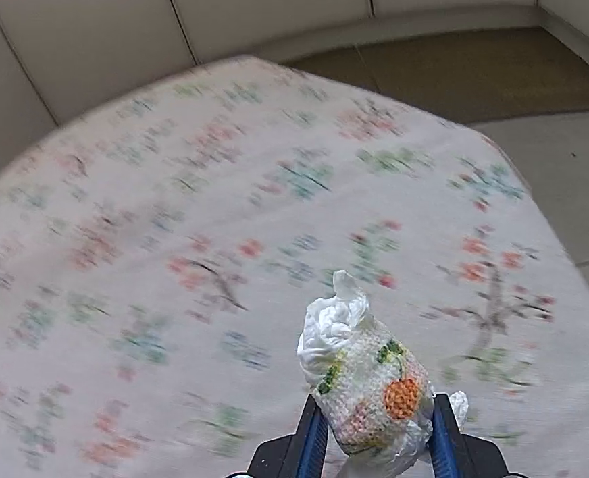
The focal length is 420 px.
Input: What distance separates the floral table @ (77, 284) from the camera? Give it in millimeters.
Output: It's roughly 247 millimeters from the lens.
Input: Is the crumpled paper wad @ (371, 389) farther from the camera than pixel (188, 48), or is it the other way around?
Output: pixel (188, 48)
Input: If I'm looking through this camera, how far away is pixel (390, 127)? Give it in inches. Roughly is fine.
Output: Around 10 inches.
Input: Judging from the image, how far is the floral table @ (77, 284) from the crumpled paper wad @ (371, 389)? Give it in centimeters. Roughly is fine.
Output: Around 22 centimeters.
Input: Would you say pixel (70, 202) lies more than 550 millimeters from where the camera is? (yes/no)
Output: No
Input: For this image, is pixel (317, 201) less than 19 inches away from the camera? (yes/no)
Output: Yes
